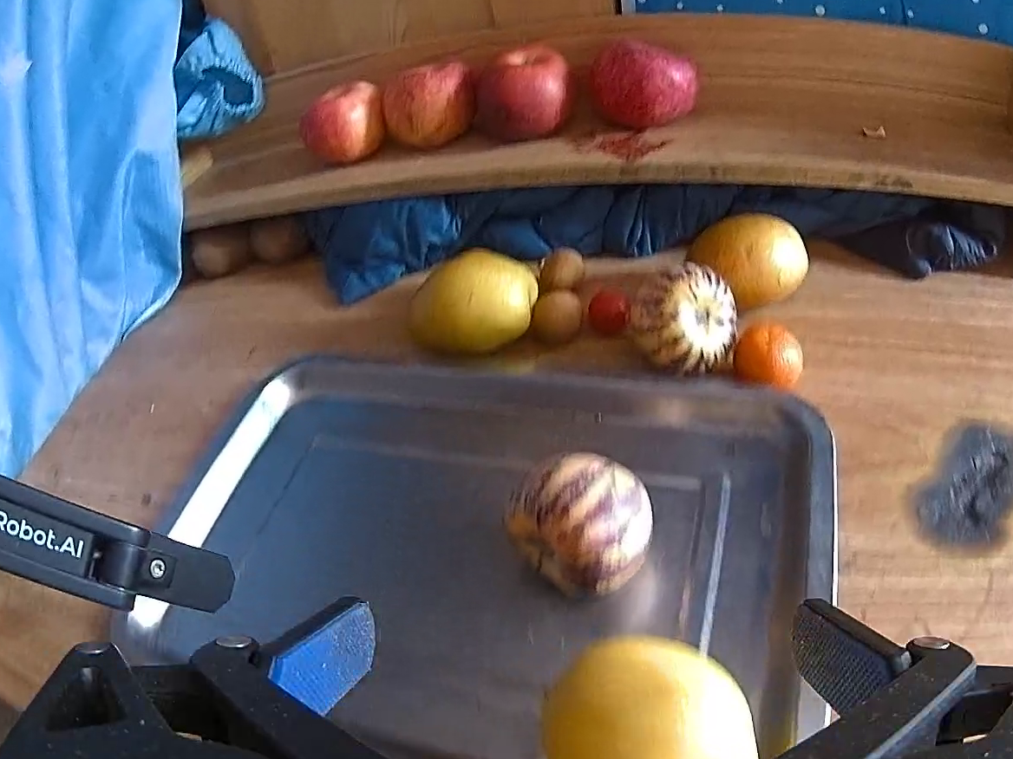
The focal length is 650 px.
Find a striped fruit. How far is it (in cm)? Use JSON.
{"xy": [580, 524], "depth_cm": 21.4}
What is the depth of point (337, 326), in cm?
38.9
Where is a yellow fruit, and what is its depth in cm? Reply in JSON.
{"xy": [650, 710], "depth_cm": 16.0}
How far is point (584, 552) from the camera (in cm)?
21.4
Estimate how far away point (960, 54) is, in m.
0.328
